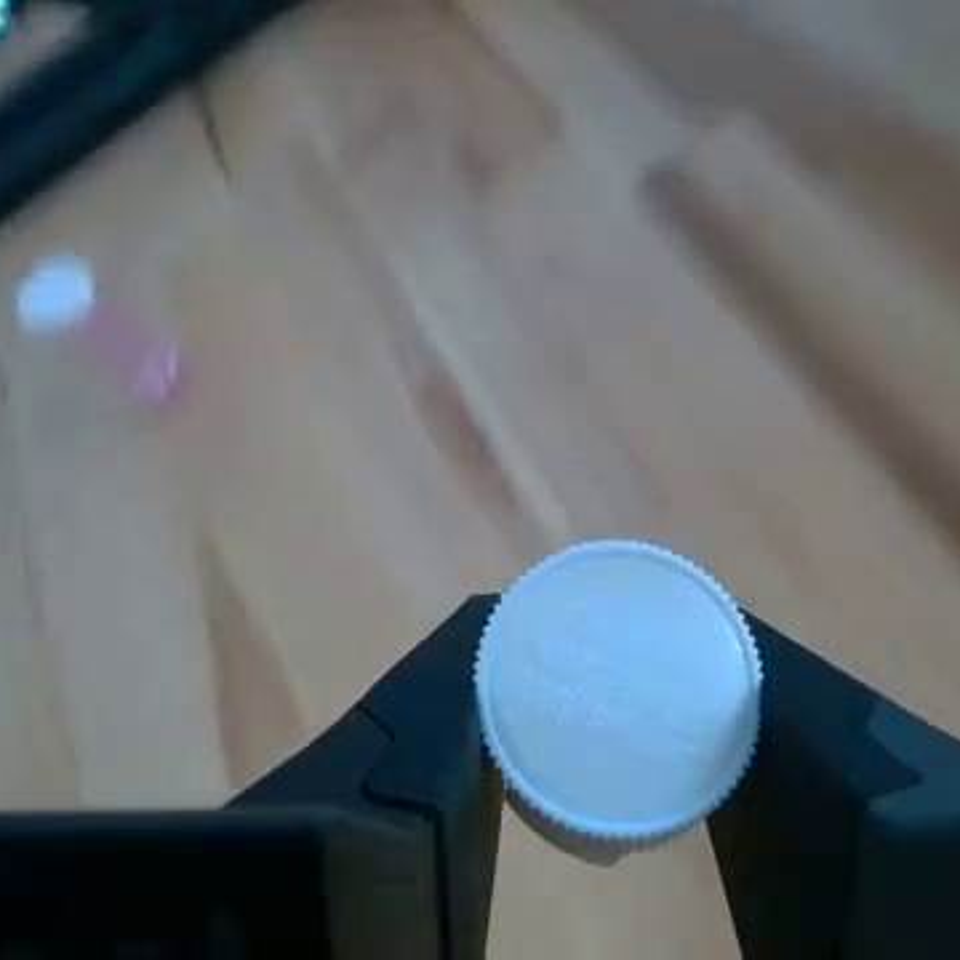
Width across the white cap at (617, 649), please. Answer in centimeters. 2.6
Depth comparison between the pink bottle at (132, 348) and the white cap at (617, 649): which is farther? pink bottle
